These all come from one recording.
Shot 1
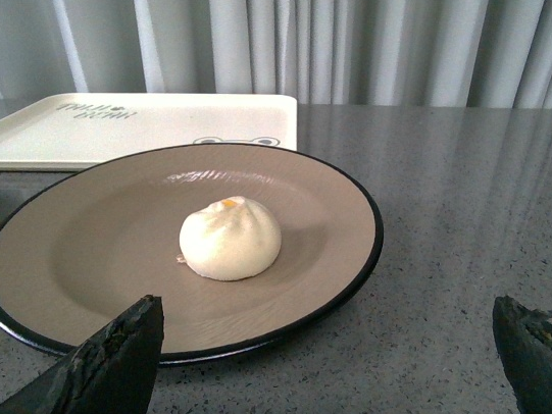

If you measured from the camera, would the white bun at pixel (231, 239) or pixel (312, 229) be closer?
white bun at pixel (231, 239)
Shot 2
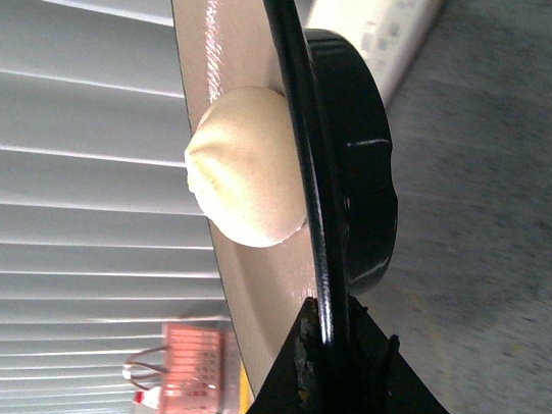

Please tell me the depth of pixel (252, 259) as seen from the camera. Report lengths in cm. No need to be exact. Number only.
22
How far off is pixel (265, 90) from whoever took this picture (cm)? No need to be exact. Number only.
15
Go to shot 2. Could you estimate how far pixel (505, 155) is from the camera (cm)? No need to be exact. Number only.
21
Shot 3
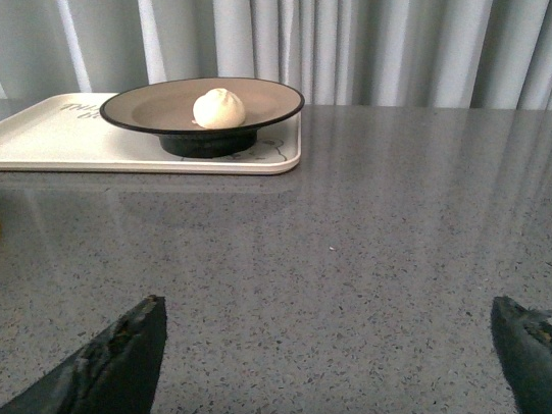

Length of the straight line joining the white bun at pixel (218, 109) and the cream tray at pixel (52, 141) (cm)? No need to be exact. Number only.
22
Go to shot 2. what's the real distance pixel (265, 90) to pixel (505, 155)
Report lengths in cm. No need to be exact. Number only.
14
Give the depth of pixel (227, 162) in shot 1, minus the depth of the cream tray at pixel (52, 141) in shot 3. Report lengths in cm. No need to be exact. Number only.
-17
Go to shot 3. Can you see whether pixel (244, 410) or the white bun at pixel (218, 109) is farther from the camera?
white bun at pixel (218, 109)
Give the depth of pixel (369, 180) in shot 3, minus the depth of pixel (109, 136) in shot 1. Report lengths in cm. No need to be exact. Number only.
-12
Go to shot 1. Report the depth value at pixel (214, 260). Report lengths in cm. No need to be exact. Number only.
23
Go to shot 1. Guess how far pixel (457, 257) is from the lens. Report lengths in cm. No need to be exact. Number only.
29
